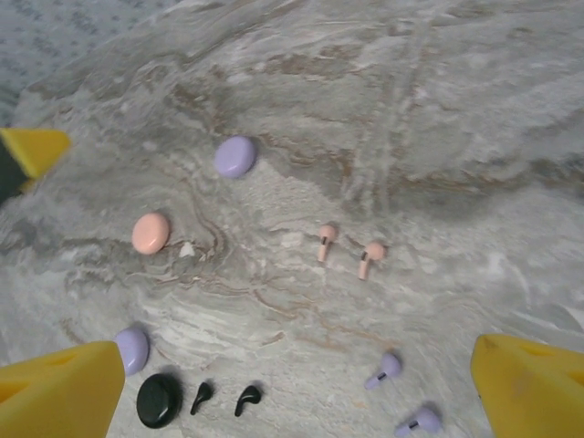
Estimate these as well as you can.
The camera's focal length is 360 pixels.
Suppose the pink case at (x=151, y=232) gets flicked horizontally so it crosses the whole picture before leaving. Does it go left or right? Right
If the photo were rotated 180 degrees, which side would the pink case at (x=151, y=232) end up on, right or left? Right
